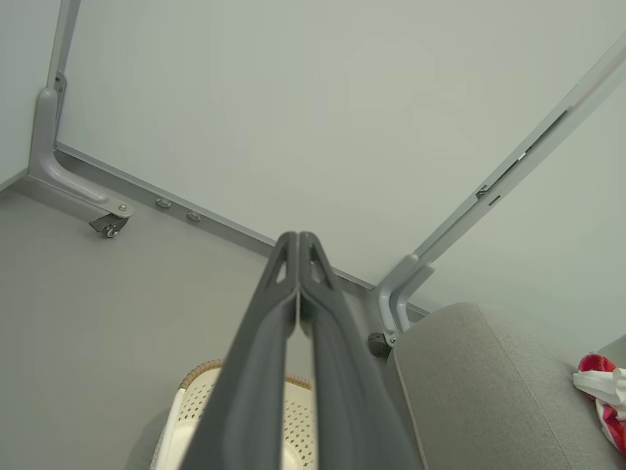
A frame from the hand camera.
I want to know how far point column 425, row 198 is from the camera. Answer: about 828 mm
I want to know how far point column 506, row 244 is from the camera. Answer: about 925 mm
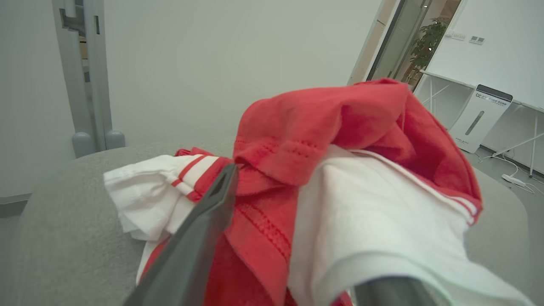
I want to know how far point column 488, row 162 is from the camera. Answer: about 2045 mm
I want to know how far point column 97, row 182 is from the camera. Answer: about 225 mm
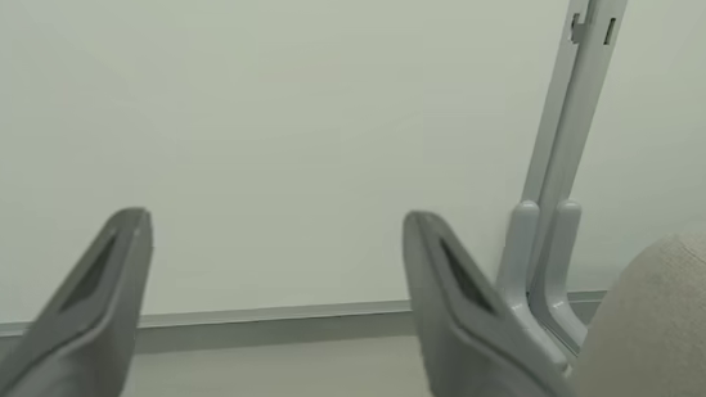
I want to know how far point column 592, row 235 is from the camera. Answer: about 982 mm
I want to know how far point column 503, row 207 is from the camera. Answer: about 918 mm
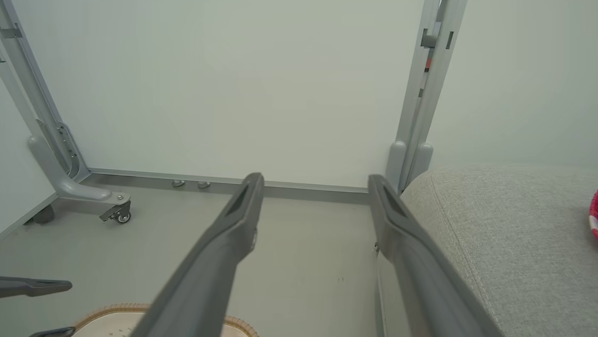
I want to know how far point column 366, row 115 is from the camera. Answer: about 632 mm
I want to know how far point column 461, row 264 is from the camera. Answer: about 257 mm
